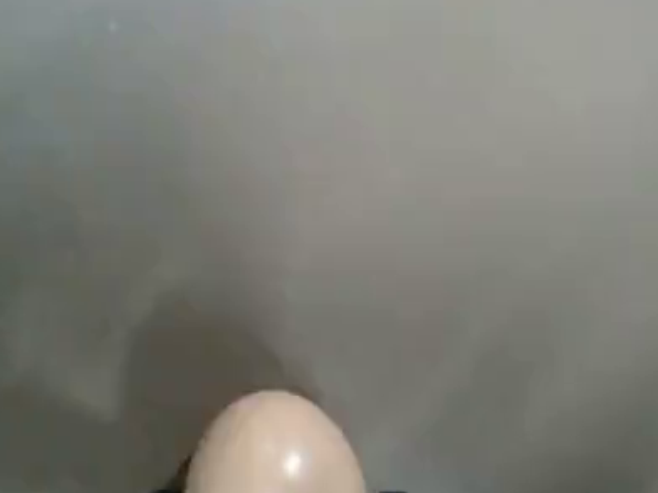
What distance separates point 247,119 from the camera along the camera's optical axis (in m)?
0.151

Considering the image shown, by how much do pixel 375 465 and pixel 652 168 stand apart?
0.410 feet

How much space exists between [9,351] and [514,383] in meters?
0.134

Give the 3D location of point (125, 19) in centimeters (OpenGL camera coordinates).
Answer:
(-4.3, 4.7, -14.0)

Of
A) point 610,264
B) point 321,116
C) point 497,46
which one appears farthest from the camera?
point 610,264

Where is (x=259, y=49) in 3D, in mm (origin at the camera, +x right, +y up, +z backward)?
(-16, 44, -152)

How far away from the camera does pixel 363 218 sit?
0.166 m

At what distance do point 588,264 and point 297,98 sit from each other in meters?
0.103

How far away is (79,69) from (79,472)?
0.086 metres

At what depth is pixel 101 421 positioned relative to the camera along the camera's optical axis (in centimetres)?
14.0

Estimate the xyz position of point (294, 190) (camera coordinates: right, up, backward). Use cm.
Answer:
(-0.8, 1.3, -15.5)

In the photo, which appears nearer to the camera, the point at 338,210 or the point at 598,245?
the point at 338,210

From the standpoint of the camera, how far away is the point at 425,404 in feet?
0.578

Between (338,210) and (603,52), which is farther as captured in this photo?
(603,52)

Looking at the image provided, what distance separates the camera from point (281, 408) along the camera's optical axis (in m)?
0.142

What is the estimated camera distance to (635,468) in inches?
8.31

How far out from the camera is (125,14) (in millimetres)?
140

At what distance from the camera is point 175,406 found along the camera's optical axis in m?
0.147

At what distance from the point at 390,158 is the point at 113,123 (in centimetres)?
6.6

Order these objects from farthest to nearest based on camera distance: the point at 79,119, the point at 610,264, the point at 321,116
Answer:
the point at 610,264 → the point at 321,116 → the point at 79,119

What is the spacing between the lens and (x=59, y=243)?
135 millimetres

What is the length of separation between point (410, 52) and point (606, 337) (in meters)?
0.107
